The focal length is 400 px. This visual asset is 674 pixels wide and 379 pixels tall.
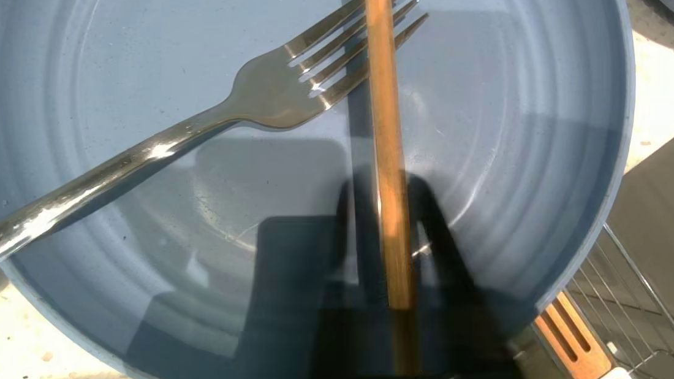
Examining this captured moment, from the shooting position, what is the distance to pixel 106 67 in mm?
135

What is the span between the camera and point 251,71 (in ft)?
0.439

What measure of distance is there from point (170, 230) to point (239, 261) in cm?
2.4

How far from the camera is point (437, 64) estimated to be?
13.5 cm

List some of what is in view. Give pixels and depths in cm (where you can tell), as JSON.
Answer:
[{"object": "light-blue plate", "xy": [514, 132], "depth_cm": 13.0}, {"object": "silver fork", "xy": [166, 149], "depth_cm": 12.8}, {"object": "single wooden chopstick", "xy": [388, 161]}]

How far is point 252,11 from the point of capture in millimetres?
136

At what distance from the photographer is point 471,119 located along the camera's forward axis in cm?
13.4

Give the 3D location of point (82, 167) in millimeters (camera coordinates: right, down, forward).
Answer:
(-83, -7, 131)

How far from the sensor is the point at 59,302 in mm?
110

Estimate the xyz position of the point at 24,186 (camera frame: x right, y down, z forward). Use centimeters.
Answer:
(-9.5, -0.1, 12.3)

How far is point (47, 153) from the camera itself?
0.129 metres

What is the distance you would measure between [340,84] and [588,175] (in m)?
0.083

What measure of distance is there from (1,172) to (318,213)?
94 mm

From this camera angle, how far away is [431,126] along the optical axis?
0.134 metres

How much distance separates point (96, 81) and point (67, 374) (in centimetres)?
9.9
